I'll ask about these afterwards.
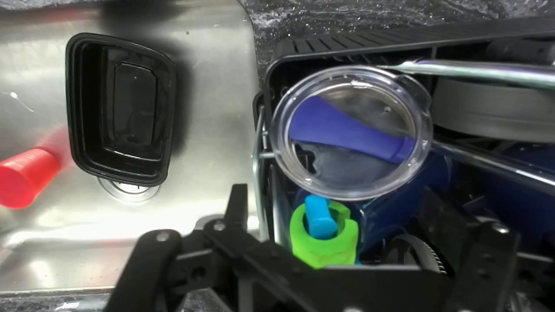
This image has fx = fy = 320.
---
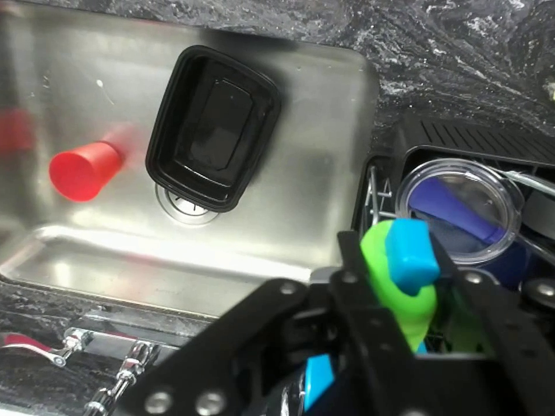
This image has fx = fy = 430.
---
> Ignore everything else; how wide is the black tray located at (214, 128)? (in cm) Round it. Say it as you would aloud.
Sixteen centimetres
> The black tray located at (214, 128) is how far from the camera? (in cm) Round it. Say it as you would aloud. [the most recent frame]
Sixty-six centimetres
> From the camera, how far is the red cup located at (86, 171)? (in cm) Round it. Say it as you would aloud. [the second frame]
Sixty-two centimetres
